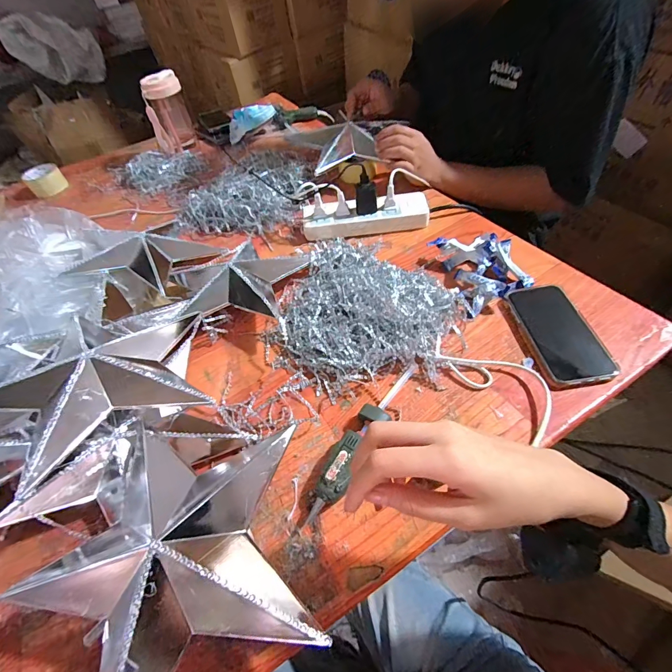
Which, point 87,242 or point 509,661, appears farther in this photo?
point 87,242

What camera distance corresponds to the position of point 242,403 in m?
0.451

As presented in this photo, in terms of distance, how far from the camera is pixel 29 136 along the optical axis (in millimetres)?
2062

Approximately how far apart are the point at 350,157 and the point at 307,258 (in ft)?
0.876

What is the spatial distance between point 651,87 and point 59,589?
191.3cm

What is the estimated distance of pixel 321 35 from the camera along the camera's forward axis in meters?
1.734

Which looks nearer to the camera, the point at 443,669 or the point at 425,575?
the point at 443,669

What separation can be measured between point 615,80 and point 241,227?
703 millimetres

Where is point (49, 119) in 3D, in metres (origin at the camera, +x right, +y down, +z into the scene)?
(-1.562, -1.179, 1.937)

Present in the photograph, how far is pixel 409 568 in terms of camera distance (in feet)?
1.685

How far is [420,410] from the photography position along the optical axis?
1.374ft

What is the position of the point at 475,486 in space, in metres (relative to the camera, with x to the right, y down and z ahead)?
(0.078, 0.084, 0.197)

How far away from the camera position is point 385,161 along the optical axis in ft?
2.218

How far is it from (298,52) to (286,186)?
150.6 centimetres

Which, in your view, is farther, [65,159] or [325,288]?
[65,159]

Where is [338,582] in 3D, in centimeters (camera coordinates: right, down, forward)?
(0.2, 22.4, 32.3)

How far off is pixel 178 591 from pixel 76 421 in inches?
7.55

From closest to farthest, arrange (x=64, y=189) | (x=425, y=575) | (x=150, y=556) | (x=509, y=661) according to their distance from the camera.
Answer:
(x=150, y=556) < (x=509, y=661) < (x=425, y=575) < (x=64, y=189)

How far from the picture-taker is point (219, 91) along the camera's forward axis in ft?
5.689

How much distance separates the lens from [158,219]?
77.3 centimetres

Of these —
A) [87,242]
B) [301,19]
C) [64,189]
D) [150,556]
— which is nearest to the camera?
[150,556]

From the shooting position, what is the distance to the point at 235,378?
483mm

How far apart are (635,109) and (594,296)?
52.16 inches
